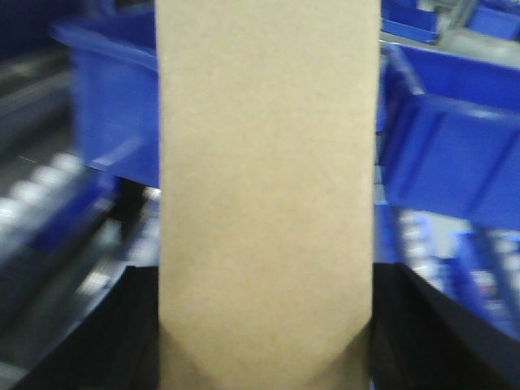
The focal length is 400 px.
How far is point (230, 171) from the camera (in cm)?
9.1
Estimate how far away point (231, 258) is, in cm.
9.1
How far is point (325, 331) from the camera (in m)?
0.09
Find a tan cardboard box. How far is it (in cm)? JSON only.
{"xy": [268, 179], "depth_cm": 9.1}
